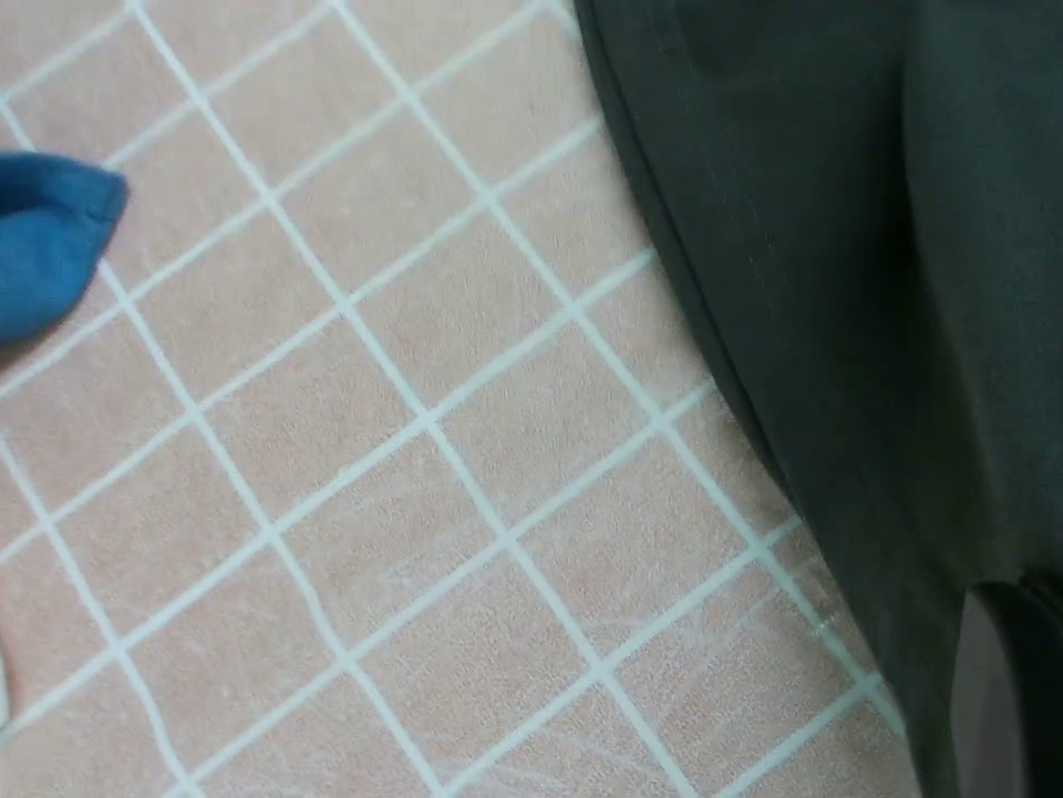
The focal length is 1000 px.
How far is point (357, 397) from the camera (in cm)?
26.5
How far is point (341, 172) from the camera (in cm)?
28.0
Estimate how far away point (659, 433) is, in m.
0.253
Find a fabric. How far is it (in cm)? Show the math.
Location: (40, 201)
Edges: (42, 154), (42, 328)
Span in pixels = 328 - 154 = 174 px
Physical span ≈ 4.7 cm
Depth = focal length × physical span / span in pixels = 1000 × 4.7 / 174 = 27.0 cm
